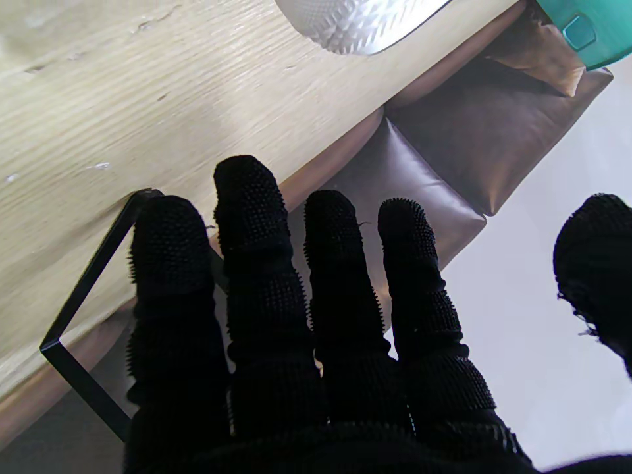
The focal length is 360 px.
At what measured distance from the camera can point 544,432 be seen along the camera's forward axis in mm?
408

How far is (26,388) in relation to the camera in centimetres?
36.3

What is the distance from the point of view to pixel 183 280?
8.9 cm

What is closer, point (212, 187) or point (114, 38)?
point (114, 38)

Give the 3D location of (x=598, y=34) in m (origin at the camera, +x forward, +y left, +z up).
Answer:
(0.273, -0.232, 0.167)

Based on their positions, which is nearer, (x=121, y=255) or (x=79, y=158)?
(x=79, y=158)

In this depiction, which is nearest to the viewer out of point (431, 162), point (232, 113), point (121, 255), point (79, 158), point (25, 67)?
point (25, 67)

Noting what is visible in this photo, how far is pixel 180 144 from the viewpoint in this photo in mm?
207

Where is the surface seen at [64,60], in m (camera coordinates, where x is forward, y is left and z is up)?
(0.118, 0.079, 0.056)

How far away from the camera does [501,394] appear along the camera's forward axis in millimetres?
416

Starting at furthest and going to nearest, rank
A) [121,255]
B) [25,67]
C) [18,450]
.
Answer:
1. [18,450]
2. [121,255]
3. [25,67]

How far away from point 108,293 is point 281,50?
24.7cm

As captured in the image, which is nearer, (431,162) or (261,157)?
(261,157)

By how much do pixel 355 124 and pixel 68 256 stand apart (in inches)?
13.17

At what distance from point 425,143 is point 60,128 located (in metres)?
0.428

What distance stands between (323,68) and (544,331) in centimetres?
41.7

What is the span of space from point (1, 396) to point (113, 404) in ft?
0.367

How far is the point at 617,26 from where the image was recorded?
0.845 feet

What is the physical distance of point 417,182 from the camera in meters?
0.468

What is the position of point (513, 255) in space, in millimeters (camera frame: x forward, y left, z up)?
(460, -264, -24)

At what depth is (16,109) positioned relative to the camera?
0.121 meters

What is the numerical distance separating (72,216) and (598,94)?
685 mm

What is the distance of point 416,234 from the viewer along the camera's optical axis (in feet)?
0.376
